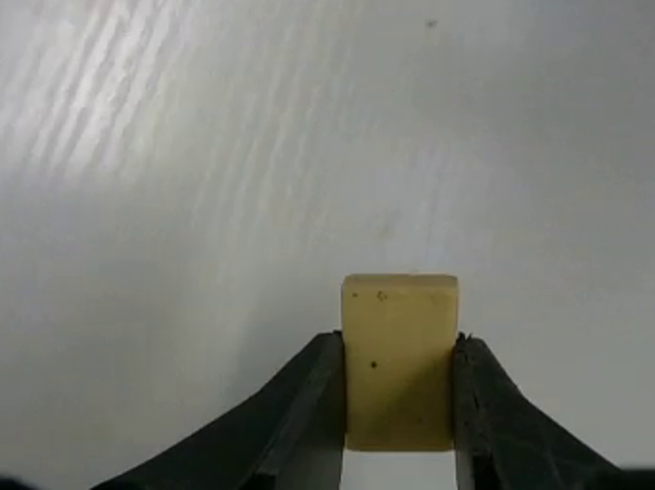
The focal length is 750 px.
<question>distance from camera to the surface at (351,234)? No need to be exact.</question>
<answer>21 cm</answer>
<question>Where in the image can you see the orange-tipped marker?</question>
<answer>no orange-tipped marker visible</answer>
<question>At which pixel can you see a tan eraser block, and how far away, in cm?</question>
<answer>(399,314), 14 cm</answer>
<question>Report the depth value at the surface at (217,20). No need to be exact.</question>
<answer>20 cm</answer>
